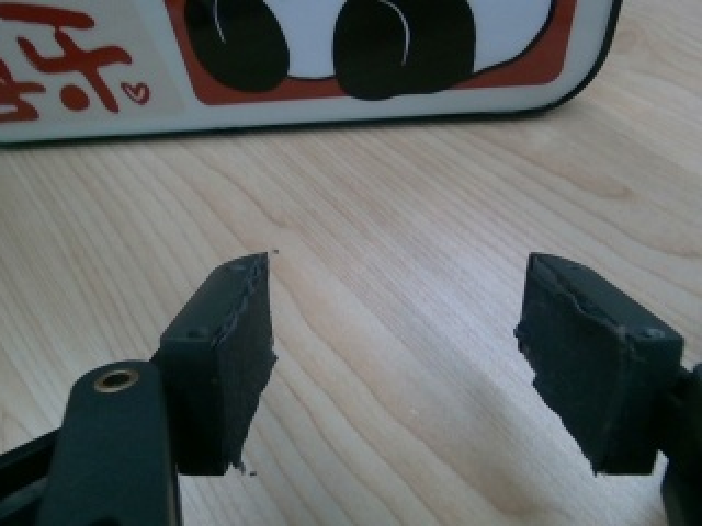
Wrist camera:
Between point (x=479, y=128) and point (x=354, y=472), the object deeper in the scene is point (x=479, y=128).
Point (x=277, y=481) appears at a camera distance of 0.153 m.
In the comparison between point (x=459, y=231) and point (x=112, y=145), the closer to the camera is point (x=459, y=231).
The direct distance between point (x=343, y=345) and point (x=479, y=128) works out to 0.102 m.
